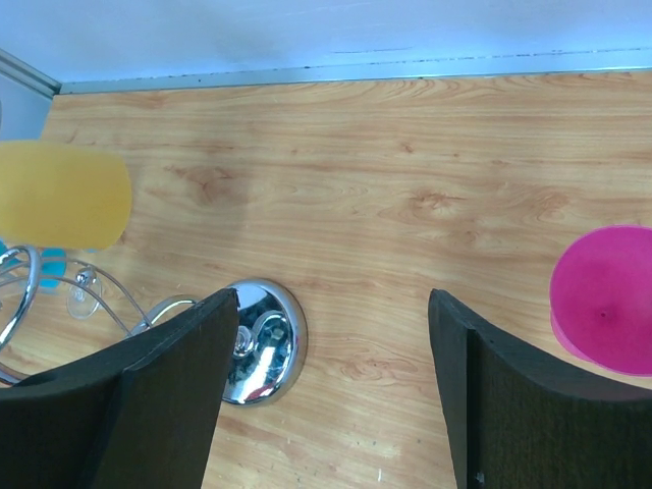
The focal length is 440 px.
**Question:** Depth estimate for pixel 486,271, please.
**Answer:** 42.4 cm

**Question:** the depth at pixel 542,67?
**Answer:** 45.5 cm

**Question:** So is pixel 131,399 further from the camera than 5 cm, would you say?
**Answer:** yes

**Question:** Pixel 313,294 or pixel 145,94: which one is nearer the camera?
**Answer:** pixel 313,294

**Question:** Give the depth of pixel 427,141 relative to the camera.
**Answer:** 48.5 cm

**Question:** is pixel 122,111 further away than 100 cm from cam
**Answer:** no

